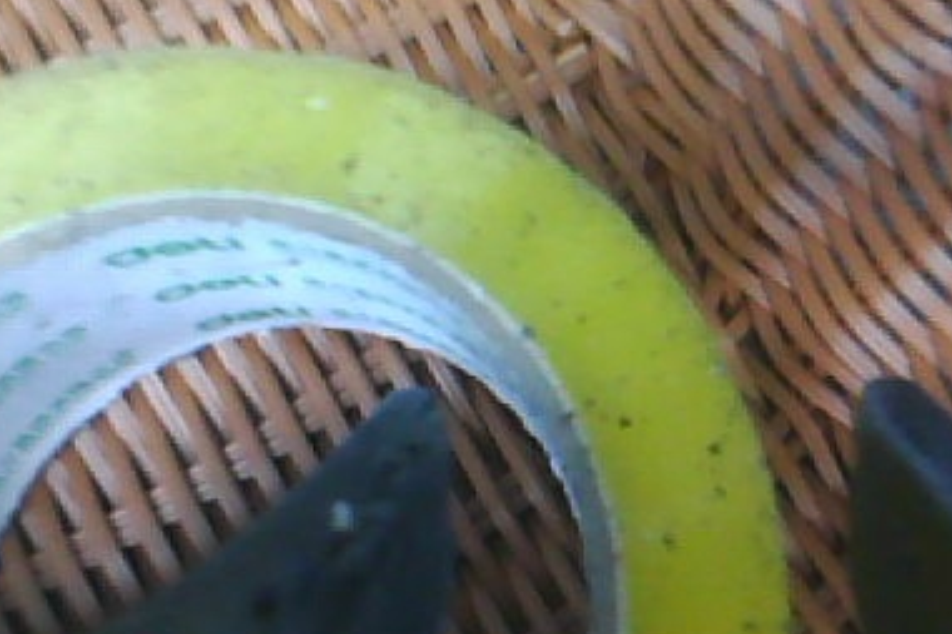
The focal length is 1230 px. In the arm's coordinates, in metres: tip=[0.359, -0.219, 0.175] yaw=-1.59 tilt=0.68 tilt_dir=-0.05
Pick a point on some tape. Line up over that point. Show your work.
Tape: at (103, 216)
Where the gripper would land: (643, 531)
Error right in the image ≈ -0.053 m
Error up in the image ≈ 0.028 m
Image right, in the arm's axes = (cos(yaw), sin(yaw)) = (cos(-1.59), sin(-1.59)) = (-0.019, -1.000)
Image up, in the arm's axes = (-sin(yaw), cos(yaw)) = (1.000, -0.019)
Move = error right * image right + error up * image up = -0.053 * (-0.019, -1.000) + 0.028 * (1.000, -0.019) = (0.029, 0.052) m
Goal = tip + move = (0.359, -0.219) + (0.029, 0.052) = (0.388, -0.167) m
Length of the move = sqrt(0.029^2 + 0.052^2) = 0.060 m
Lined up before the move (within 0.02 m)? 0.060 >= 0.02, so no
